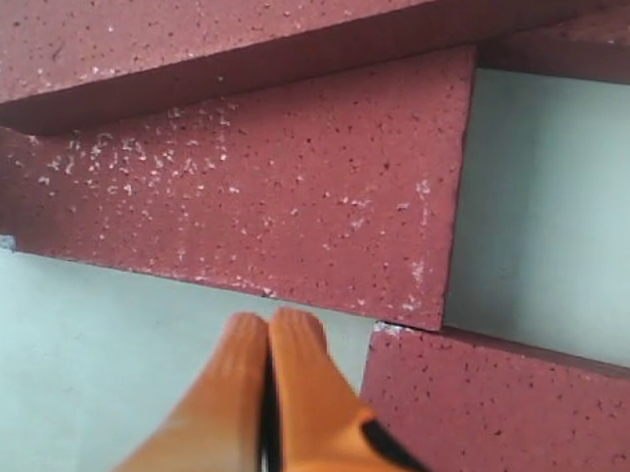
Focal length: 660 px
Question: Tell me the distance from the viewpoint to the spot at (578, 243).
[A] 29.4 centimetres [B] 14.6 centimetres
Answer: A

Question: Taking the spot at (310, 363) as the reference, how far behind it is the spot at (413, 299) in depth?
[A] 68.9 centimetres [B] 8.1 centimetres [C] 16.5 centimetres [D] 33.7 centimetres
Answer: C

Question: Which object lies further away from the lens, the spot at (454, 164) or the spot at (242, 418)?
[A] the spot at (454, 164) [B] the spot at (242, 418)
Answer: A

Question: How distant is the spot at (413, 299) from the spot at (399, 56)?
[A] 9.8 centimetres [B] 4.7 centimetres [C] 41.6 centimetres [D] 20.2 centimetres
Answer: A

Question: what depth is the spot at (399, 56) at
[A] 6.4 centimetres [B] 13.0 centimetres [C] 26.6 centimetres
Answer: C

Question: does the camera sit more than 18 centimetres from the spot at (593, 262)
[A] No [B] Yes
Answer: B

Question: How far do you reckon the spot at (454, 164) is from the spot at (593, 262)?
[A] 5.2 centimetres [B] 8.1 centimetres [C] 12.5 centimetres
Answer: B

